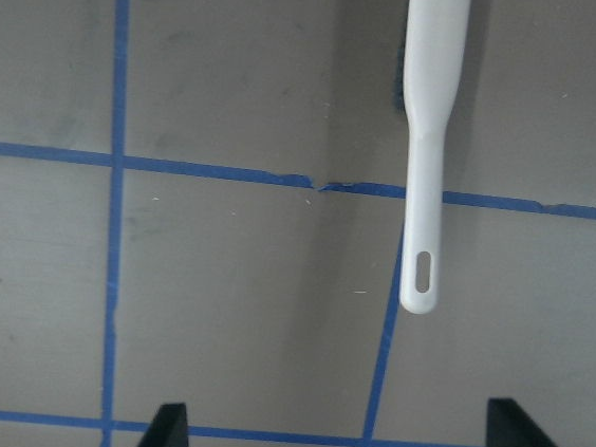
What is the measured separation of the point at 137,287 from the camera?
0.411 meters

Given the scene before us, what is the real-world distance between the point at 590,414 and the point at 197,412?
1.208ft

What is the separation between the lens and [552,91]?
0.382 m

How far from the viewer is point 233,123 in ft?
1.250

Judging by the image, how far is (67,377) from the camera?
1.409 ft

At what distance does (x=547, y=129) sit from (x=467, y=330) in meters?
0.181

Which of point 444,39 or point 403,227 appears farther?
point 403,227

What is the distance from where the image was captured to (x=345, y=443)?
1.488 ft

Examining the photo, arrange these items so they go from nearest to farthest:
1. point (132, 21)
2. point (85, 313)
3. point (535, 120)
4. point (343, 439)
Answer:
point (132, 21) < point (535, 120) < point (85, 313) < point (343, 439)

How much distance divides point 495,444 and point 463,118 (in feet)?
0.974

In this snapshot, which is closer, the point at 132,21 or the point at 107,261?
the point at 132,21

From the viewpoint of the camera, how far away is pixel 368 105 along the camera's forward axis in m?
0.381

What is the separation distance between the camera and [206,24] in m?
0.363

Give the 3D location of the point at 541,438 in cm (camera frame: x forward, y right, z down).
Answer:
(11.9, 6.0, 5.3)

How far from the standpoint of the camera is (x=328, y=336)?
42.7cm

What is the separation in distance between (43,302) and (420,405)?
343 millimetres

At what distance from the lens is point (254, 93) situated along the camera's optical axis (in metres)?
0.376

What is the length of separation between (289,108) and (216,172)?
0.251 feet

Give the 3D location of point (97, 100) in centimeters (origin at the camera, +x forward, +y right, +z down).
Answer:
(37.4, -15.2, -9.3)

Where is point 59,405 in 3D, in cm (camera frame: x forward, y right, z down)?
(43.6, -21.4, 16.3)

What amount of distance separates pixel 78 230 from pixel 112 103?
107mm

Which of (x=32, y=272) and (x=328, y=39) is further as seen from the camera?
(x=32, y=272)

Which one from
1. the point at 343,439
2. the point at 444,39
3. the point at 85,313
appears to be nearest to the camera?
the point at 444,39
